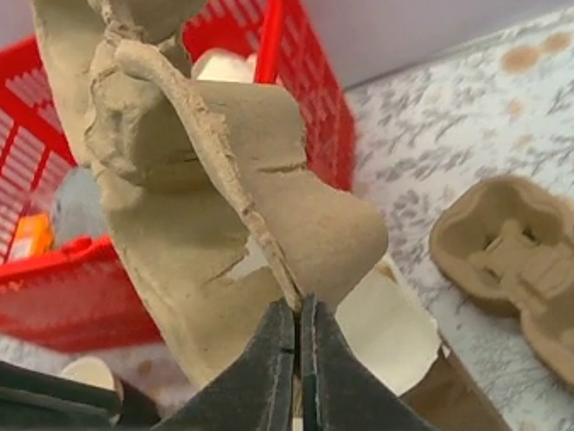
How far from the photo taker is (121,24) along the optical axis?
0.18 m

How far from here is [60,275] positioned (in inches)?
22.23

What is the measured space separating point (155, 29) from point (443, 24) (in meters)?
0.62

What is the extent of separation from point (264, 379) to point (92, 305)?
574mm

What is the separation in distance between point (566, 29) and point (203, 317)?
2.073 feet

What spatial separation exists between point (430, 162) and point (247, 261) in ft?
1.68

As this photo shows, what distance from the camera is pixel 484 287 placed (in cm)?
52.5

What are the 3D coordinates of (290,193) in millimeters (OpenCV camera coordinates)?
(1, -5, 157)

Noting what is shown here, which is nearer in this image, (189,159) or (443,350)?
(189,159)

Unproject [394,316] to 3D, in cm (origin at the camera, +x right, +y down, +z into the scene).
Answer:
(5.1, 4.7, 31.4)

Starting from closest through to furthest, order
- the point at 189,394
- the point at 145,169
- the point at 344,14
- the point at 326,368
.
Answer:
the point at 326,368 → the point at 145,169 → the point at 189,394 → the point at 344,14

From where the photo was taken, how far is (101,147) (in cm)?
20.3

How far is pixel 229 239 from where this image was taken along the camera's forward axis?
22.0 cm

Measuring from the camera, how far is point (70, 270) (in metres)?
0.54

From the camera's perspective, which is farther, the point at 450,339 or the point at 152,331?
the point at 152,331

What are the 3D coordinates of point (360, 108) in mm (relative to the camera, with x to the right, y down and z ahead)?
(87, -127, 797)

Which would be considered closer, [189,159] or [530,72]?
[189,159]

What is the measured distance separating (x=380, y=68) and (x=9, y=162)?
465 millimetres

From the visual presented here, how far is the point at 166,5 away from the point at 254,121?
2.23 inches

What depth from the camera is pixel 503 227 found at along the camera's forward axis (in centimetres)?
58.1

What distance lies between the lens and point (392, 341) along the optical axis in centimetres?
30.8

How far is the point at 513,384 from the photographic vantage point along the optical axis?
0.54 metres

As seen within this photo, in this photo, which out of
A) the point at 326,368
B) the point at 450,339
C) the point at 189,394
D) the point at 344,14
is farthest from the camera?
the point at 344,14
